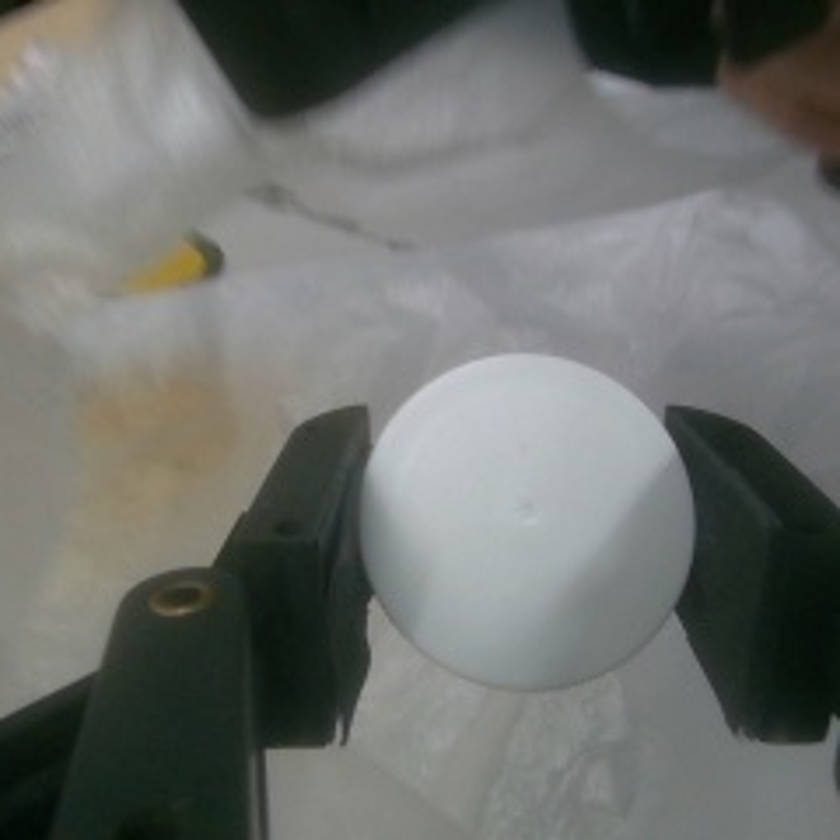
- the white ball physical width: 3 centimeters.
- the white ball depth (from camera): 8 centimeters.
